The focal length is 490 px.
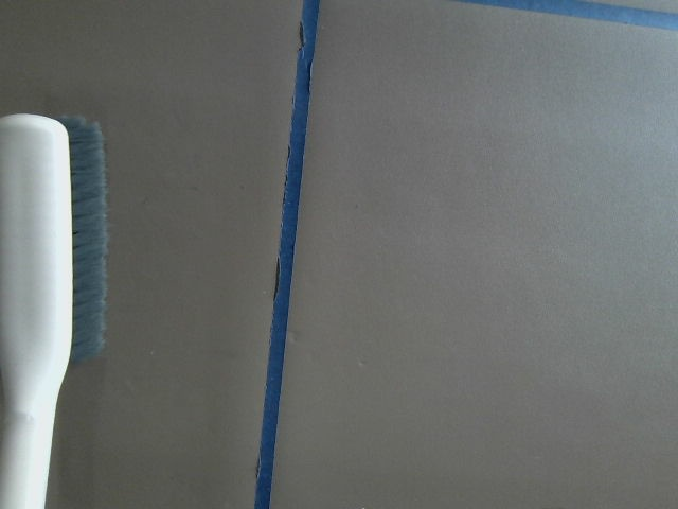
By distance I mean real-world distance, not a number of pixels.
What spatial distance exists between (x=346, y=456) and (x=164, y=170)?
8.81 inches

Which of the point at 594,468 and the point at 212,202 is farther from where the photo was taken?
the point at 594,468

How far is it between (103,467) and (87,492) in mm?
21

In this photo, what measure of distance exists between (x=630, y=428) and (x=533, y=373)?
0.265 ft

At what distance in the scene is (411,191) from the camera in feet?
1.040

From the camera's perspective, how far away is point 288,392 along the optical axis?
0.327 meters

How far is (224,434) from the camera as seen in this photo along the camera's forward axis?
0.328 m

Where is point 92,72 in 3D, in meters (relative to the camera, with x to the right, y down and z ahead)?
(-0.153, -0.112, 0.303)

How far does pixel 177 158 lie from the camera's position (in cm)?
31.1

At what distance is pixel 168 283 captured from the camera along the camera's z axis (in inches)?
12.53

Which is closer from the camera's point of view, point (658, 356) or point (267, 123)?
point (267, 123)

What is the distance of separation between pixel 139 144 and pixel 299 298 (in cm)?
14.1

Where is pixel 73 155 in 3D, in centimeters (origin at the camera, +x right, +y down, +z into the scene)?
(-16.7, -6.1, 30.7)

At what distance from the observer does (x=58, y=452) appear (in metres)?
0.325

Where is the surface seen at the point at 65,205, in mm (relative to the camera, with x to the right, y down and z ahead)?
(-154, -27, 274)

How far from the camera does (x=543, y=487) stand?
0.339 meters

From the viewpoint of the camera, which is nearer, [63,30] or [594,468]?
[63,30]

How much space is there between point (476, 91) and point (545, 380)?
0.197 metres

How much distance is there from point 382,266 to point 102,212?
183 millimetres

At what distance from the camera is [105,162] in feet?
1.015

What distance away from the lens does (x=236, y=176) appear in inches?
12.31
